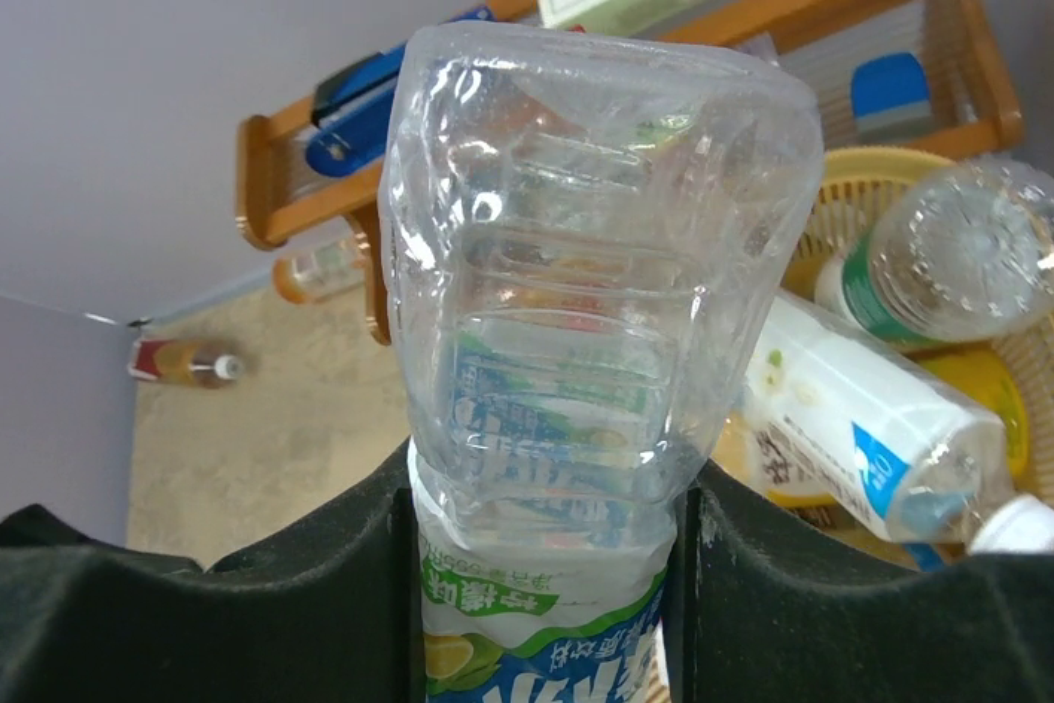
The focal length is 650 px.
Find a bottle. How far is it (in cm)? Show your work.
Pixel: (963, 267)
Endpoints: (899, 200), (1017, 330)
Size in pixels = sqrt((1017 - 899)**2 + (330 - 200)**2) = 176 px
True size ~ 6.7 cm
Depth = focal length * true size / size in pixels = 650 * 6.7 / 176 = 24.7 cm
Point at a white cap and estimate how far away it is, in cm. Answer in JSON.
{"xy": [1024, 529], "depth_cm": 21.6}
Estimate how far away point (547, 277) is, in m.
0.085
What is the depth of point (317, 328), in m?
0.831
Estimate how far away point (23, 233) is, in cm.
74.8
